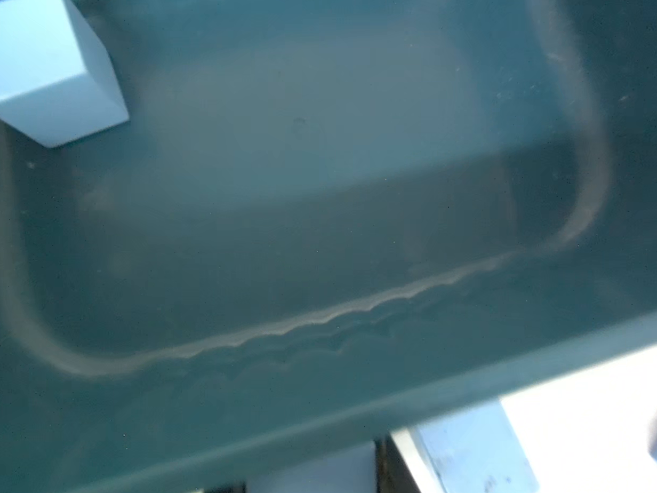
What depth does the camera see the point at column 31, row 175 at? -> I'd estimate 12.0 centimetres.
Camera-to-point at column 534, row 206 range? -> The camera is 13.9 centimetres from the point at column 534, row 206.
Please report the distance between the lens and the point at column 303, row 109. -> The point at column 303, row 109 sits about 13.4 centimetres away.
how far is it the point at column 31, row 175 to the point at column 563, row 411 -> 20.4 centimetres or so.
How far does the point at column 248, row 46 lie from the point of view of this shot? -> Roughly 13.4 centimetres.
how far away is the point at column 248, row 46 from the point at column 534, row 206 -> ~12.2 centimetres
